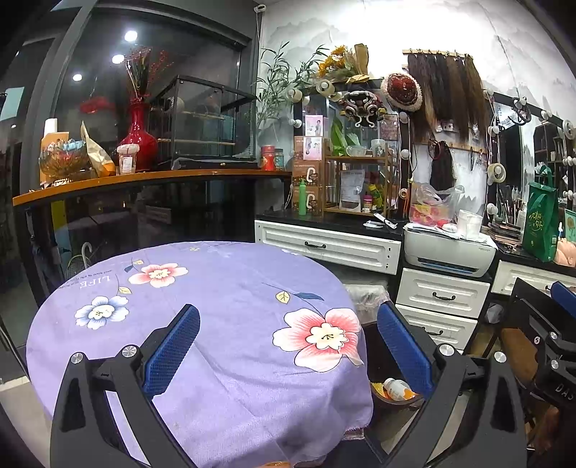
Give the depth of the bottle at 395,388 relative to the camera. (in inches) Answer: Roughly 18.5 inches
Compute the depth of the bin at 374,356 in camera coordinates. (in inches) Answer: Roughly 24.1 inches
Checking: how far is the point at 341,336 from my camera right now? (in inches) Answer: Roughly 12.3 inches
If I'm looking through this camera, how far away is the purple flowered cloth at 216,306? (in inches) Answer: Roughly 15.4 inches
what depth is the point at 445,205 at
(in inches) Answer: Roughly 31.2 inches
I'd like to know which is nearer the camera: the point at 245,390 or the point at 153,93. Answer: The point at 245,390
